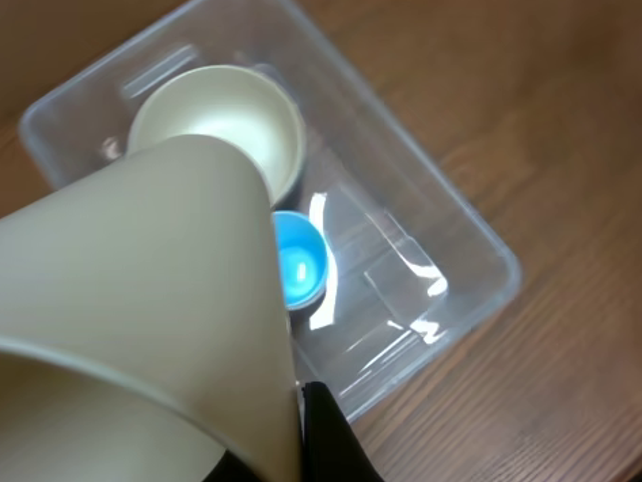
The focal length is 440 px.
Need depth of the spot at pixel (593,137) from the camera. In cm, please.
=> approx. 52.5 centimeters
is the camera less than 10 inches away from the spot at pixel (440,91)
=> nope
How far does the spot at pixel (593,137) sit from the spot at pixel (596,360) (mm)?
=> approx. 252 millimeters
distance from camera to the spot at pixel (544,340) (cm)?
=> approx. 47.9 centimeters
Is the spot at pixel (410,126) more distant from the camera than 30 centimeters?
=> yep
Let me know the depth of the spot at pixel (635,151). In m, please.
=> approx. 0.522 meters
